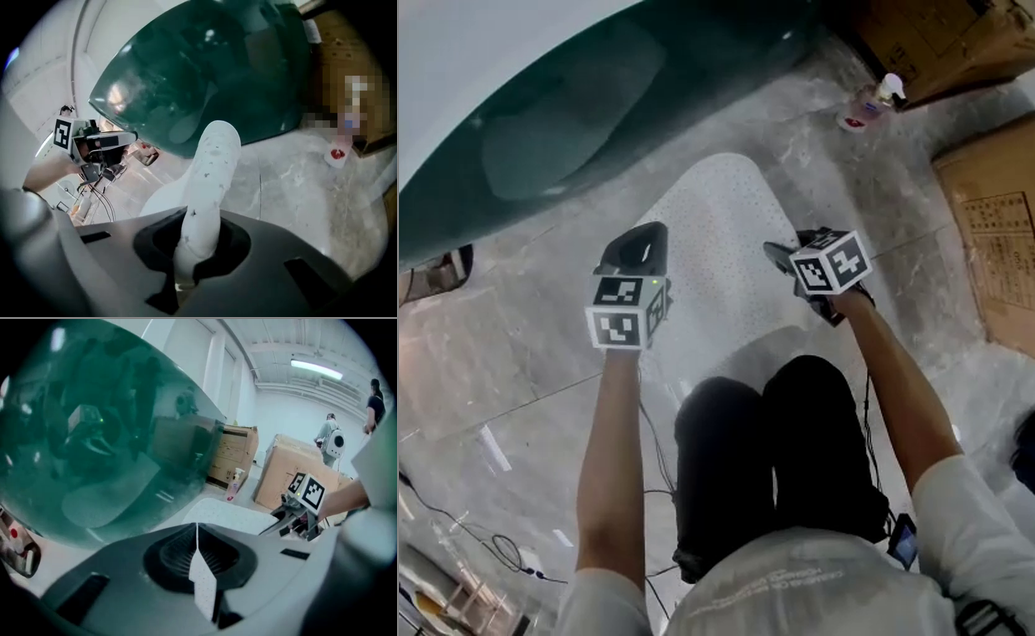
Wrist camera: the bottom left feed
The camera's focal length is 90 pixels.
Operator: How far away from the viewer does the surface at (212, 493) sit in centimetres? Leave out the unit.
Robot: 70.8
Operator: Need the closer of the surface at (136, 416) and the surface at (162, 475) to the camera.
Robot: surface at (136, 416)
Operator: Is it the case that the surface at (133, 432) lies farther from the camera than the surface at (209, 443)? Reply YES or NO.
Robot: NO
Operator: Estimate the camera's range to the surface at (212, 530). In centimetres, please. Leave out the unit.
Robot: 8.3
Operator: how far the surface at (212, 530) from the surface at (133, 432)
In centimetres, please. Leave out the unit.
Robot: 21.0
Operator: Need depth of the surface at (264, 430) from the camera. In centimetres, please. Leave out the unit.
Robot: 227.7
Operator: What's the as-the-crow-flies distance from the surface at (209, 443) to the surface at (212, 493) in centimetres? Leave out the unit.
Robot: 39.3
